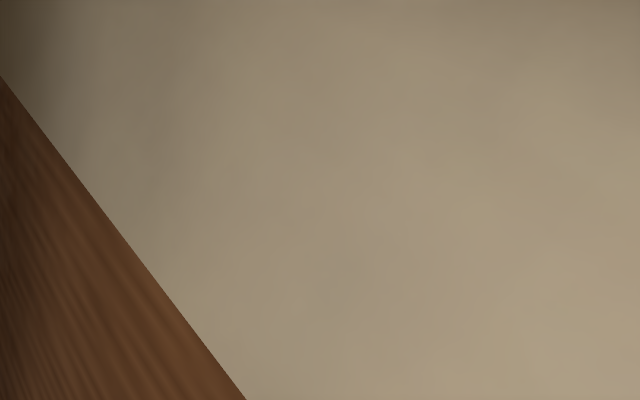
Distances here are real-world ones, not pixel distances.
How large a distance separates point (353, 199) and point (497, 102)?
77mm

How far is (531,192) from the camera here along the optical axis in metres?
0.19

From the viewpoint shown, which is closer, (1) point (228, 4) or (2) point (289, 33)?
(2) point (289, 33)

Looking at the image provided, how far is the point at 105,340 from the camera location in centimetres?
48.7

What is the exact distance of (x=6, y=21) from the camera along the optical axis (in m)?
0.69

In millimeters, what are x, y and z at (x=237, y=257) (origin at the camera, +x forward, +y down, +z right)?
(325, 31, -44)

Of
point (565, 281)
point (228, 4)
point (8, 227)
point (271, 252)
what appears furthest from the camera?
point (8, 227)

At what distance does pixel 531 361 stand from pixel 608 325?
0.03 meters

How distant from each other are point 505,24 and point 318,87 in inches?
3.73

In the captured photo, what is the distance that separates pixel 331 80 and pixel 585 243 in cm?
12.8

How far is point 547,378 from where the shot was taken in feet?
0.61

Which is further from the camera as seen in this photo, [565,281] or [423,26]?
[423,26]

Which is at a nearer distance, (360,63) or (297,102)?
(360,63)

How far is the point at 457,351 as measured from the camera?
0.700 feet

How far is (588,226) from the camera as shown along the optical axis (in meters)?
0.17

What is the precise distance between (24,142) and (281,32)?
1.567 feet

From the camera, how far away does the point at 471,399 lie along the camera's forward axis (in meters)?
0.21

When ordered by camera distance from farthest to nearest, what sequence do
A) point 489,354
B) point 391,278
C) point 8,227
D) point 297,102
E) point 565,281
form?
point 8,227, point 297,102, point 391,278, point 489,354, point 565,281

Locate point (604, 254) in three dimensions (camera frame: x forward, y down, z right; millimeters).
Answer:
(171, 15, 80)

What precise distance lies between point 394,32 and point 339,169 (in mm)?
61

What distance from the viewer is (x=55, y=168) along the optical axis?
0.57 m

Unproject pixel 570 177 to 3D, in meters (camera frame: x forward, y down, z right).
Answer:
(0.178, -0.007, 0.074)

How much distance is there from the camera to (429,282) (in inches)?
8.73
